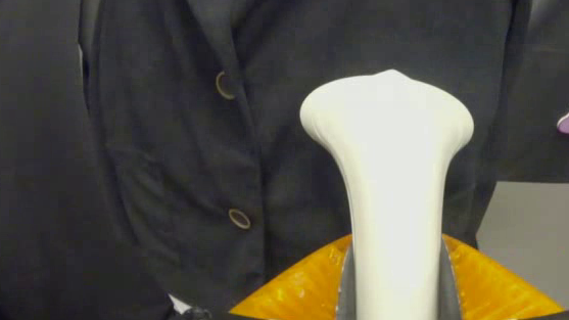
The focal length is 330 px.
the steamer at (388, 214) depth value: 12.1 centimeters
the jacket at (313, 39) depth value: 21.8 centimeters
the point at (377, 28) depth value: 20.4 centimeters
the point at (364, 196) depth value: 13.0 centimeters
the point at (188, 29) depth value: 24.3 centimeters
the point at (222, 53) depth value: 22.5 centimeters
